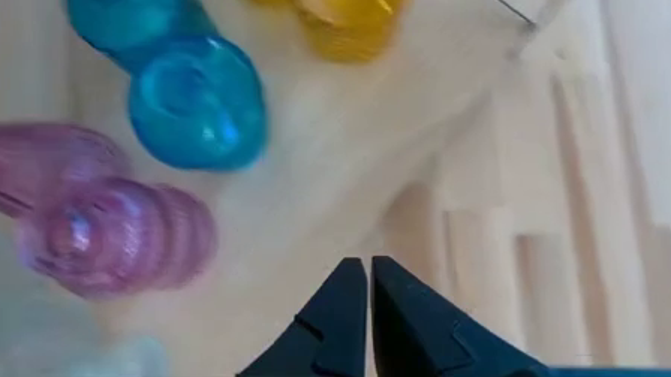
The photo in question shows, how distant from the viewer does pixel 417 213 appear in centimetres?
35.8

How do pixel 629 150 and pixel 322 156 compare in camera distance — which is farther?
pixel 629 150

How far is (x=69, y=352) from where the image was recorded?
30.4 centimetres

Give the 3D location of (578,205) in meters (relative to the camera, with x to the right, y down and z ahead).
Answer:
(0.176, 0.013, 0.356)

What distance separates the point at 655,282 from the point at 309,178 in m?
0.257

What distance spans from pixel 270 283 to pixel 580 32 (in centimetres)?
29.2

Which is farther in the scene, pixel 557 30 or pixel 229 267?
pixel 557 30

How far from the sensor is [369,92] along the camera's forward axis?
1.053 feet

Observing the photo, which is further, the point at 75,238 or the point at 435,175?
the point at 435,175

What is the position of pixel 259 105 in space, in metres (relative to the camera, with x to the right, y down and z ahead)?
(-0.040, -0.044, 0.256)

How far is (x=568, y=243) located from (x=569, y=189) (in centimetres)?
3.9

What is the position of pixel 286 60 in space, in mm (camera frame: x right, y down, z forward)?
(-33, -85, 324)

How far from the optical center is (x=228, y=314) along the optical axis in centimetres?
30.9

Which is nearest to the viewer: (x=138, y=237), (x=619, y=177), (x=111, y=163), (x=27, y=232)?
(x=27, y=232)

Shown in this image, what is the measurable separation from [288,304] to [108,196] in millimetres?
134

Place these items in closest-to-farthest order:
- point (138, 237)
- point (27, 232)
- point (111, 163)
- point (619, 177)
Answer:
point (27, 232), point (138, 237), point (111, 163), point (619, 177)

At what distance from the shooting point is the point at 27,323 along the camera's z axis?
31.0 centimetres

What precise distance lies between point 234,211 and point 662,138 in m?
0.311

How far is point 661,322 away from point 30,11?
0.530 meters

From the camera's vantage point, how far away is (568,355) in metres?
0.346

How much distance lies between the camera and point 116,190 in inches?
9.04

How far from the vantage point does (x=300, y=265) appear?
12.27 inches

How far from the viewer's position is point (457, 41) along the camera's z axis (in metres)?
0.323
